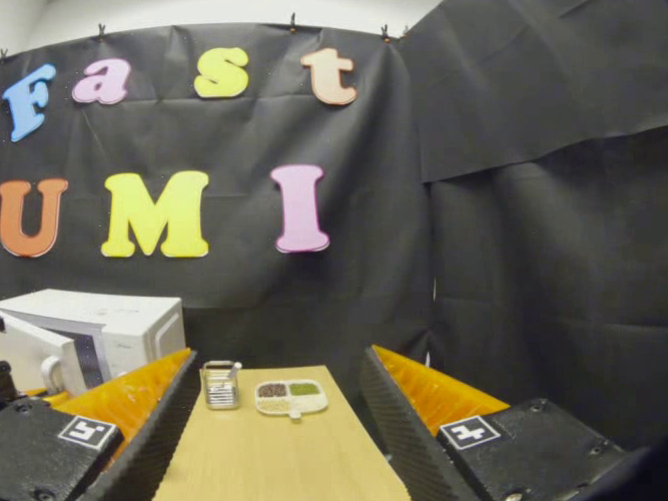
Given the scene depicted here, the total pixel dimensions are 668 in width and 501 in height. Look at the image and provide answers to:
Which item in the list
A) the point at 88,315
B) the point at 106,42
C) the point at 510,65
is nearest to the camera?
the point at 88,315

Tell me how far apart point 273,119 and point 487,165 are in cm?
68.7

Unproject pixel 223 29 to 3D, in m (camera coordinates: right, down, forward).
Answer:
(-0.387, -0.991, 0.922)

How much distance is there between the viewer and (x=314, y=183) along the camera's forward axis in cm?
97.9

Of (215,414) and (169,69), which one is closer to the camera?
(215,414)

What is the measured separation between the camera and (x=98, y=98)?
2.627ft

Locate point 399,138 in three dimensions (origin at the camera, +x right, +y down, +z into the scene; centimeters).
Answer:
(23.6, -42.2, 101.9)

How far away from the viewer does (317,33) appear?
1006 mm

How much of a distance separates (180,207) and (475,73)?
1.016 meters

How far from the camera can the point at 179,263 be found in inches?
35.47

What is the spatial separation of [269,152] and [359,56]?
1.917 feet

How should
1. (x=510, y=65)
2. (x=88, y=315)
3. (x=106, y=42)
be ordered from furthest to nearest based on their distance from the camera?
(x=106, y=42) → (x=510, y=65) → (x=88, y=315)

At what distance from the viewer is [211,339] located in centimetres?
91.8

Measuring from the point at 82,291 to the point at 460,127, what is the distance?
131.1 cm

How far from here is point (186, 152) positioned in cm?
91.3

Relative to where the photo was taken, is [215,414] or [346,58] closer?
[215,414]

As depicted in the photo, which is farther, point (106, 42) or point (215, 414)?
point (106, 42)

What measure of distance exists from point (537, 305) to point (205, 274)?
91.9cm

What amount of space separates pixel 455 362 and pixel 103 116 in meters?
1.503

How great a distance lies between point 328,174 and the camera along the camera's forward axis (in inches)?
38.65

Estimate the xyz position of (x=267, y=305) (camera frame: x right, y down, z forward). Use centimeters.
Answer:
(-19.9, 19.3, 96.0)

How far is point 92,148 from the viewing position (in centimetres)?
81.4

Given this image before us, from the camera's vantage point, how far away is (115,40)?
0.803 metres
